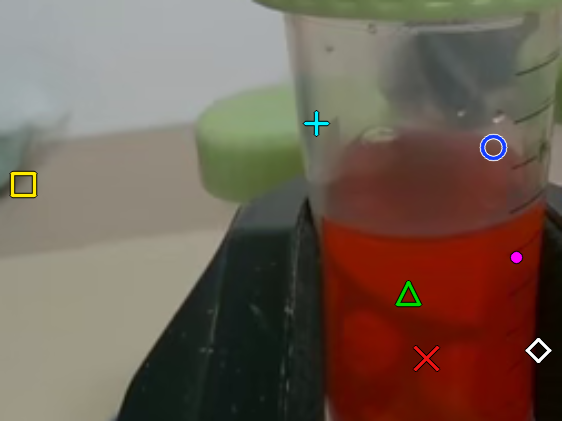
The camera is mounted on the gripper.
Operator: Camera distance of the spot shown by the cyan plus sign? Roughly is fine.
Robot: The picture puts the spot shown by the cyan plus sign at a depth of 8cm.
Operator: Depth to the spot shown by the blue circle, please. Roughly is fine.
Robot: The spot shown by the blue circle is at a depth of 7cm.
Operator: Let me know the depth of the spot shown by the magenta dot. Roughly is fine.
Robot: From the lens, the spot shown by the magenta dot is about 8cm away.
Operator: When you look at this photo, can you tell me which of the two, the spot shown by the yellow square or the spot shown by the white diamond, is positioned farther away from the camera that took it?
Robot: Of the pair the spot shown by the yellow square and the spot shown by the white diamond, the one farther out is the spot shown by the yellow square.
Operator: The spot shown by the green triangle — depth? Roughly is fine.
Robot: Seen from the camera, the spot shown by the green triangle lies at a depth of 8cm.
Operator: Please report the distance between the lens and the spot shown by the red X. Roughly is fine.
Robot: The camera sees the spot shown by the red X at a depth of 8cm.
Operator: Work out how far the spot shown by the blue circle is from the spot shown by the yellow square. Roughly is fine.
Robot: Between the spot shown by the blue circle and the spot shown by the yellow square, the distance is 48cm.
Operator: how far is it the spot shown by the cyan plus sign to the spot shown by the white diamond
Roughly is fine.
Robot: As the crow flies, the spot shown by the cyan plus sign to the spot shown by the white diamond is 3cm.
